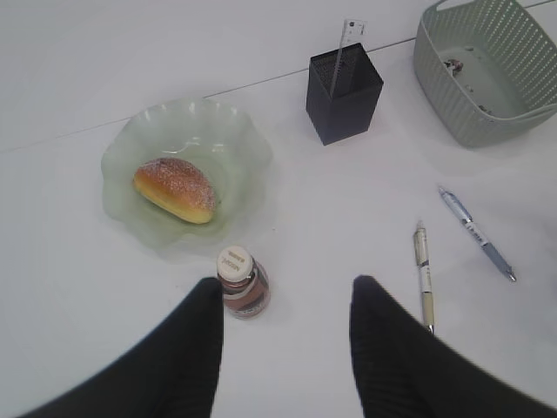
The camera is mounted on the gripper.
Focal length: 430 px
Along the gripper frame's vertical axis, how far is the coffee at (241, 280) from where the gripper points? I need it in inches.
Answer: down: 5.5 inches
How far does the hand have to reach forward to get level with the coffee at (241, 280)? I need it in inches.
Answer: 9.3 inches
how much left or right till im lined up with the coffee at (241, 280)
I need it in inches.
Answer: left: 1.5 inches
